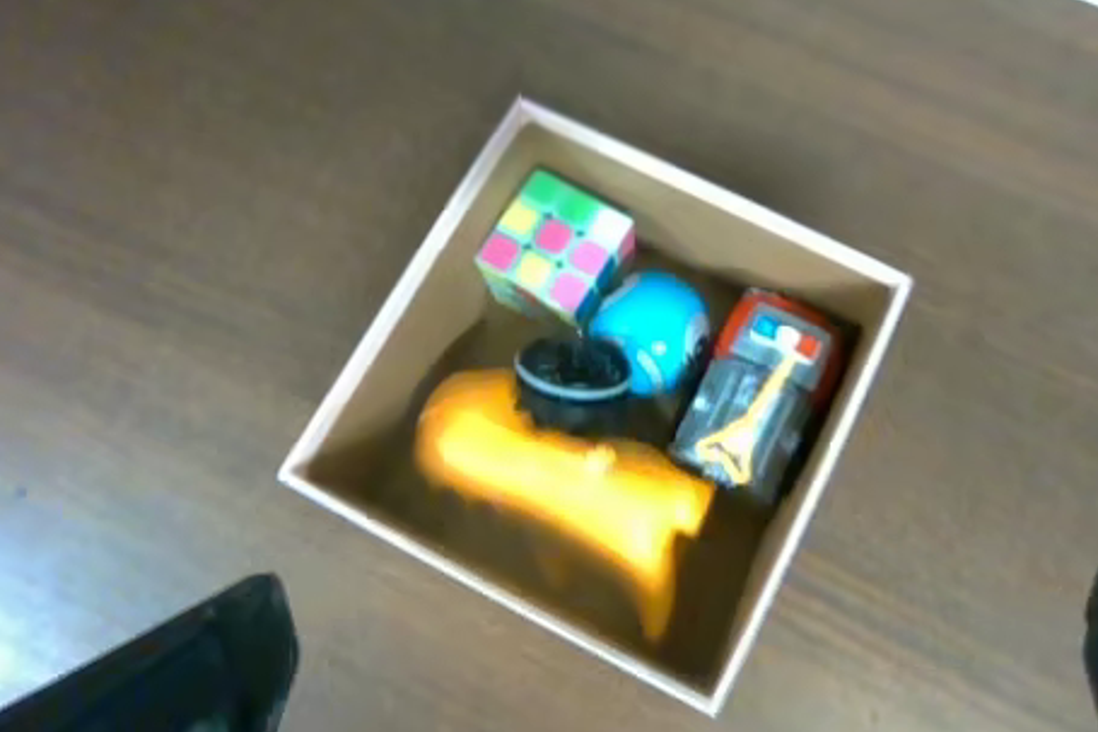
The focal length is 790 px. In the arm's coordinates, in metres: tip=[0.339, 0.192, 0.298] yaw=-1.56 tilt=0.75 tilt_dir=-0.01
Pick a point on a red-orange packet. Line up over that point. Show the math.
Red-orange packet: pixel (556, 477)
Where the gripper would land: (655, 599)
Offset right in the picture ≈ -0.043 m
Offset up in the picture ≈ 0.050 m
Picture right, in the arm's axes = (cos(yaw), sin(yaw)) = (cos(-1.56), sin(-1.56)) = (0.011, -1.000)
Picture up, in the arm's axes = (-sin(yaw), cos(yaw)) = (1.000, 0.011)
Move = offset right × picture right + offset up × picture up = -0.043 × (0.011, -1.000) + 0.050 × (1.000, 0.011) = (0.050, 0.044) m
New position = tip + move = (0.339, 0.192) + (0.050, 0.044) = (0.389, 0.236) m
Distance to move = √(0.050² + 0.044²) = 0.067 m
Already lined up (within 0.02 m)? 0.067 ≥ 0.02, so no
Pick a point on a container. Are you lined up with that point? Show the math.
Container: pixel (713, 192)
Where the gripper would land: (655, 599)
Offset right in the picture ≈ 0.023 m
Offset up in the picture ≈ 0.171 m
Picture right, in the arm's axes = (cos(yaw), sin(yaw)) = (cos(-1.56), sin(-1.56)) = (0.011, -1.000)
Picture up, in the arm's axes = (-sin(yaw), cos(yaw)) = (1.000, 0.011)
Move = offset right × picture right + offset up × picture up = 0.023 × (0.011, -1.000) + 0.171 × (1.000, 0.011) = (0.171, -0.021) m
New position = tip + move = (0.339, 0.192) + (0.171, -0.021) = (0.510, 0.171) m
Distance to move = √(0.171² + (-0.021)²) = 0.172 m
Lined up (within 0.02 m)? 0.172 ≥ 0.02, so no
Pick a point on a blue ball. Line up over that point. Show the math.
Blue ball: pixel (655, 329)
Where the gripper would land: (655, 599)
Offset right in the picture ≈ -0.002 m
Offset up in the picture ≈ 0.120 m
Picture right, in the arm's axes = (cos(yaw), sin(yaw)) = (cos(-1.56), sin(-1.56)) = (0.011, -1.000)
Picture up, in the arm's axes = (-sin(yaw), cos(yaw)) = (1.000, 0.011)
Move = offset right × picture right + offset up × picture up = -0.002 × (0.011, -1.000) + 0.120 × (1.000, 0.011) = (0.120, 0.003) m
New position = tip + move = (0.339, 0.192) + (0.120, 0.003) = (0.459, 0.195) m
Distance to move = √(0.120² + 0.003²) = 0.120 m
Already lined up (within 0.02 m)? 0.120 ≥ 0.02, so no
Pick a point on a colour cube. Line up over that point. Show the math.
Colour cube: pixel (558, 242)
Where the gripper would land: (655, 599)
Offset right in the picture ≈ -0.048 m
Offset up in the picture ≈ 0.163 m
Picture right, in the arm's axes = (cos(yaw), sin(yaw)) = (cos(-1.56), sin(-1.56)) = (0.011, -1.000)
Picture up, in the arm's axes = (-sin(yaw), cos(yaw)) = (1.000, 0.011)
Move = offset right × picture right + offset up × picture up = -0.048 × (0.011, -1.000) + 0.163 × (1.000, 0.011) = (0.162, 0.050) m
New position = tip + move = (0.339, 0.192) + (0.162, 0.050) = (0.501, 0.242) m
Distance to move = √(0.162² + 0.050²) = 0.170 m
Already lined up (within 0.02 m)? 0.170 ≥ 0.02, so no
